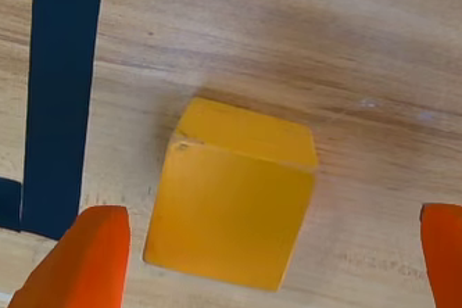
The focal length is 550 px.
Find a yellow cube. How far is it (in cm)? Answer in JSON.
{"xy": [236, 185], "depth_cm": 13.8}
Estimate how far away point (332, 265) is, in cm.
19.4
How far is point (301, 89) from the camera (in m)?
0.169
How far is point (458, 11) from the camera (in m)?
0.158
